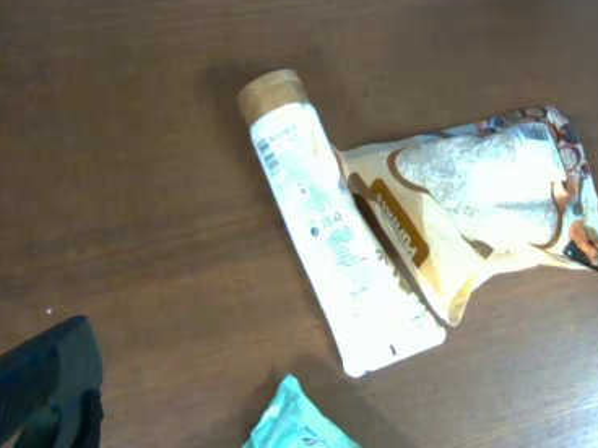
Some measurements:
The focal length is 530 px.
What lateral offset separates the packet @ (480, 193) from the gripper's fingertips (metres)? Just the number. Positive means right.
+0.085
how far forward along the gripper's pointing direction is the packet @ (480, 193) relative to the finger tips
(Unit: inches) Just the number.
10.4
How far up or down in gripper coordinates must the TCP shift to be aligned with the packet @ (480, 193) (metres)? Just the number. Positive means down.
+0.122
